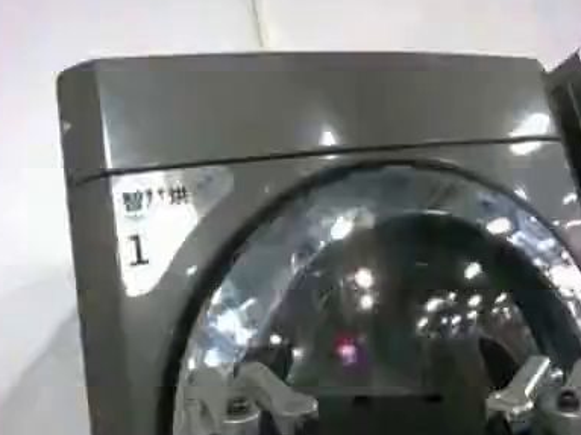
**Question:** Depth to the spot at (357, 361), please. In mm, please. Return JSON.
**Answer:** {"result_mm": 571}

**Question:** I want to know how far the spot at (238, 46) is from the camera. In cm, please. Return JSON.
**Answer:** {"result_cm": 156.8}

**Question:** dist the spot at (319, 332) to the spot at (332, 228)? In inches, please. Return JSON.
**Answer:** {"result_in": 4.8}

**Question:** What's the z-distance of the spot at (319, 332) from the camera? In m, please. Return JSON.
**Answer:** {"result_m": 0.576}

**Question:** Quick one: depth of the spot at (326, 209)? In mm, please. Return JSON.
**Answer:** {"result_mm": 580}

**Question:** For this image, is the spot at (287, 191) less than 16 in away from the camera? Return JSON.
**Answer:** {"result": false}

